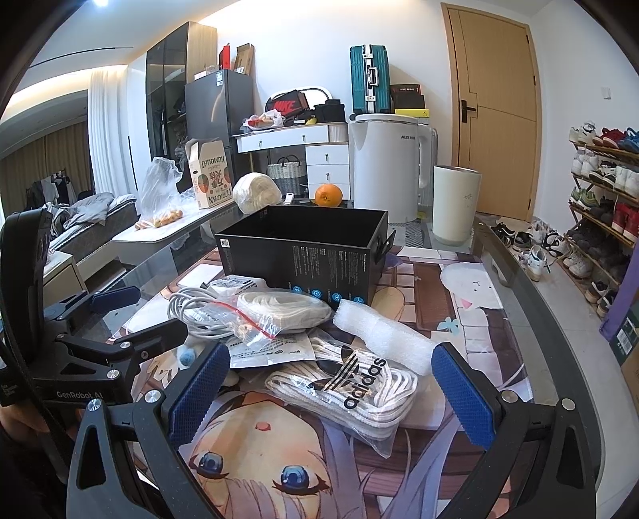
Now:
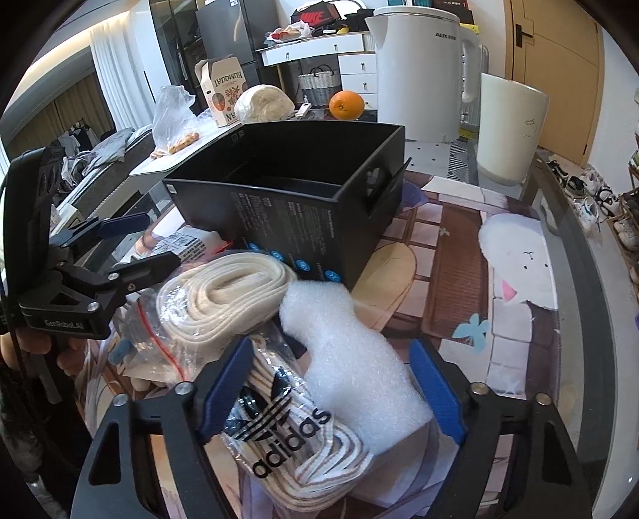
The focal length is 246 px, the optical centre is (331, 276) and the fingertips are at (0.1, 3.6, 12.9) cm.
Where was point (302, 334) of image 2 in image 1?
[354, 326]
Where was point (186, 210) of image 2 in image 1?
[232, 262]
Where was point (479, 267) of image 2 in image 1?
[444, 294]
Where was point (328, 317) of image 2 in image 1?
[369, 313]
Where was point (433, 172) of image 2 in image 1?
[402, 244]
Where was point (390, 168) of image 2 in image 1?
[382, 239]
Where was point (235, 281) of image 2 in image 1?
[295, 302]
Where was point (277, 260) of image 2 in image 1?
[315, 297]
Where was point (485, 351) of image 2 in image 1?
[460, 334]
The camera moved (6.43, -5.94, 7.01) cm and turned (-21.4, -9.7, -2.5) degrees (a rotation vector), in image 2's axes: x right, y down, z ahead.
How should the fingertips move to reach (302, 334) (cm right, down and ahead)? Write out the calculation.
In image 1: (354, 326)
Lens distortion: small
With the camera's turn undone = (354, 326) rotated by (21.4, 9.7, 2.5) degrees = (397, 235)
Disparity in y = 235 - 334 = -99 px
Pixels from centre = 235 - 276 = -41 px
Depth = (focal length * move down - pixels from centre * move ahead) / disparity = (246 * (-5.94) - (-41) * 7.01) / (-99) = (-1461.24 - (-287.41)) / (-99) = -1173.83 / (-99) = 11.9 cm
Right of the camera = (x - centre x) * depth / focal length = (302 - 331) * 11.9 / 246 = -1.4 cm
Down from the camera = (y - centre y) * depth / focal length = (334 - 276) * 11.9 / 246 = 2.8 cm
From the fingertips = (right, down, depth) - fingertips = (-1.4, 2.8, 11.9) - (0.1, 3.6, 12.9) = (-1.5, -0.8, -1.0) cm
Between the fingers? maybe
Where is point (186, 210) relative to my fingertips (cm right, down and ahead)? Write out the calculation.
In image 1: (232, 262)
Lens distortion: too large to triangulate
Depth by eye: about 18.4 cm
Right of the camera: about -12.8 cm
Down from the camera: about -5.8 cm
From the fingertips = (right, down, depth) - fingertips = (-12.8, -5.8, 18.4) - (0.1, 3.6, 12.9) = (-12.9, -9.4, 5.5) cm
Between the fingers? no
